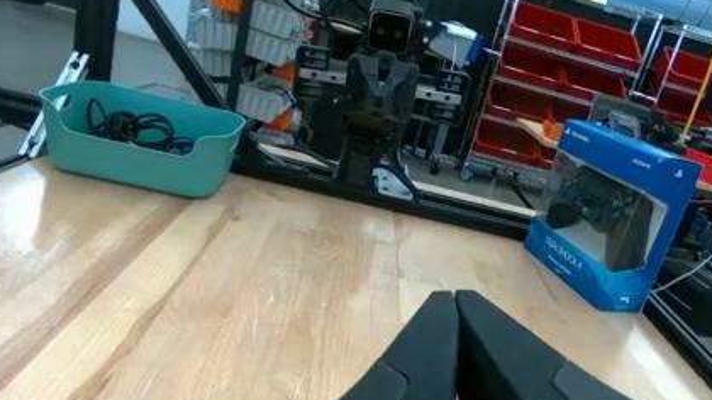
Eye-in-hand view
Q: Which is at less depth: the spot at (348, 222) or the spot at (565, 41)?
A: The spot at (348, 222), by the look of it.
Q: What is the direct line distance between the spot at (565, 41) and the spot at (127, 336)?
A: About 3.92m apart.
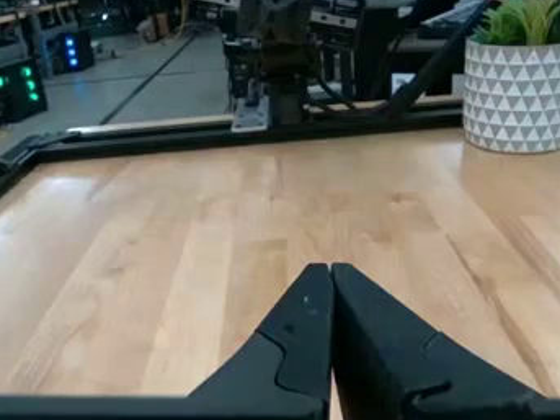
Q: Which is at less depth: the spot at (74, 283) or the spot at (451, 23)?
A: The spot at (74, 283), by the look of it.
Q: What is the direct line distance between the spot at (451, 23) and the spot at (278, 371)?
A: About 1.06m apart.
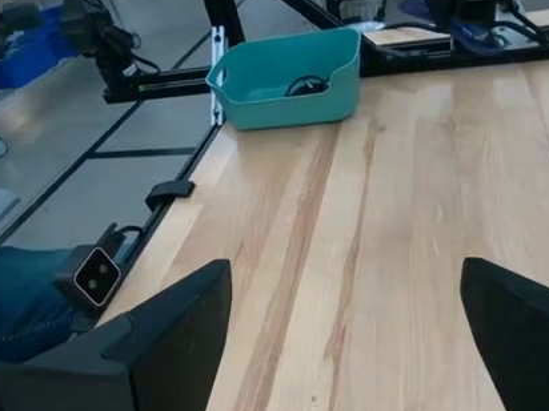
Q: Which is at less depth: the spot at (236, 72) or the spot at (264, 401)?
A: The spot at (264, 401), by the look of it.
Q: What is the direct line distance between the spot at (15, 131) and the spot at (301, 198)?
A: About 3.06m apart.
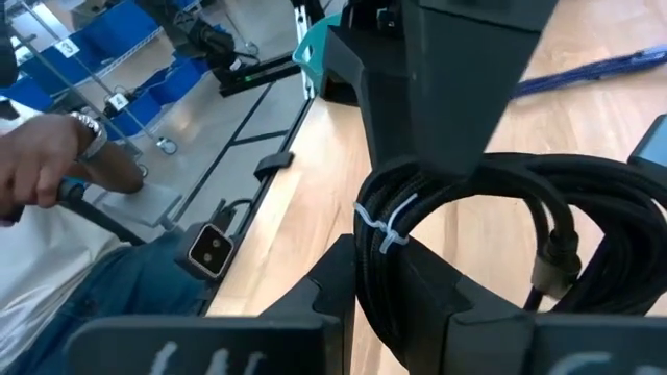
Q: Which is at less depth: the spot at (519, 53) or the spot at (561, 180)?
A: The spot at (519, 53), by the look of it.
Q: What is the direct line distance between the spot at (210, 274) and the spot at (561, 180)?
A: About 0.31m apart.
